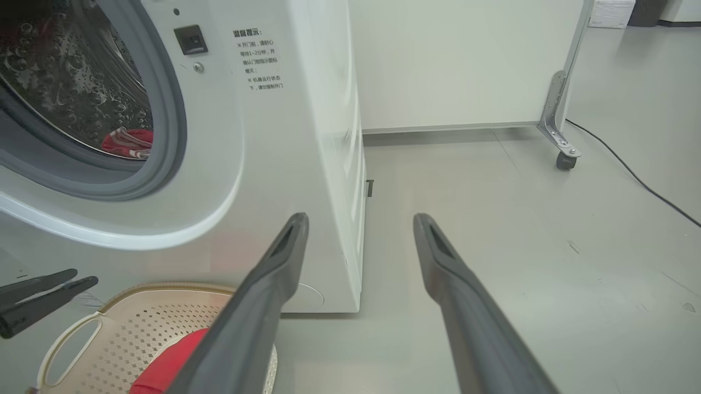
* **measured depth of point (495, 268) (inches):** 20.5
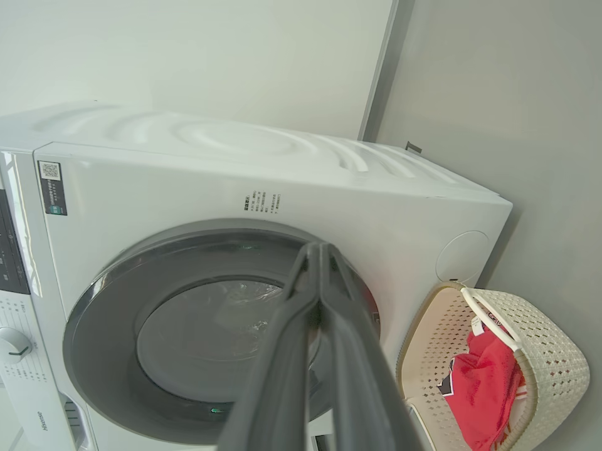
* **measured depth of point (379, 65) (inches):** 36.0
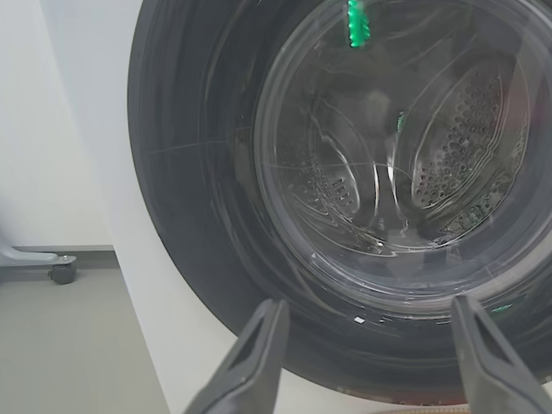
* **measured depth of point (281, 175) (inches):** 16.0
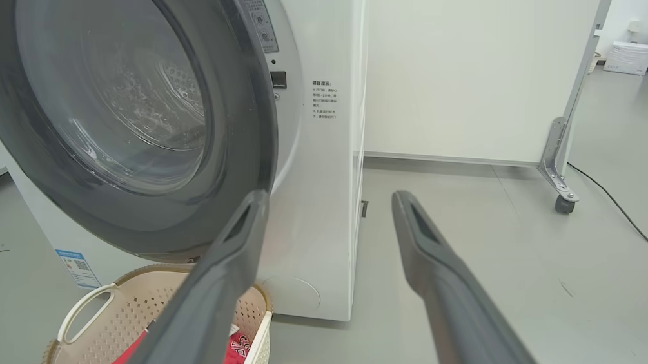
* **measured depth of point (230, 271) (inches):** 3.1
